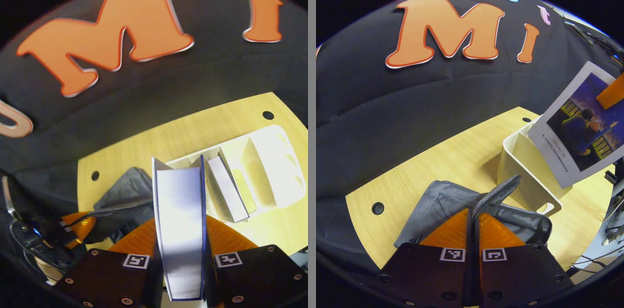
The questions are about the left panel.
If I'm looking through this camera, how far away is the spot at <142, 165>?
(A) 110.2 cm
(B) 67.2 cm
B

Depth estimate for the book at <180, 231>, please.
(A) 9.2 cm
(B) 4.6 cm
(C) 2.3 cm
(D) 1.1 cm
A

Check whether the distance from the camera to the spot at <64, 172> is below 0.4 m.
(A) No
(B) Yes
A

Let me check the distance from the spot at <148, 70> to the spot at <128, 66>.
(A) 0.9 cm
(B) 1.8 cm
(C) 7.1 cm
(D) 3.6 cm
C

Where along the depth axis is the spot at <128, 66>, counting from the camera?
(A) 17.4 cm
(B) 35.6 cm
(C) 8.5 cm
B

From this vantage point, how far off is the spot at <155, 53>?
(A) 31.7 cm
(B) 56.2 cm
A

